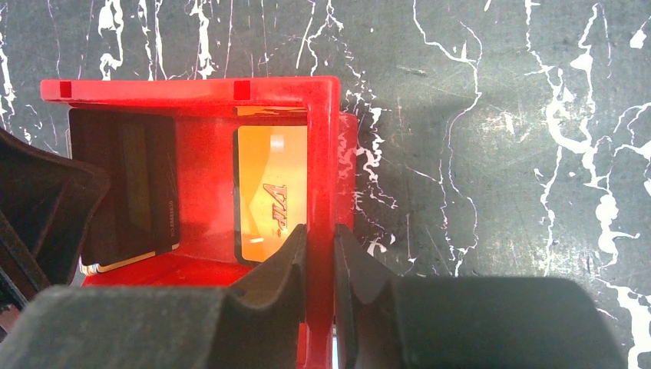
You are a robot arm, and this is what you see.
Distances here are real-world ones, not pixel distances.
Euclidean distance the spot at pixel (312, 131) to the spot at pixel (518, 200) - 11.9 cm
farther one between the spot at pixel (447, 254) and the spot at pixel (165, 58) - The spot at pixel (165, 58)
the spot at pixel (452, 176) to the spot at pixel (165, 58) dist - 19.6 cm
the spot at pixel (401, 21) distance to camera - 17.2 cm
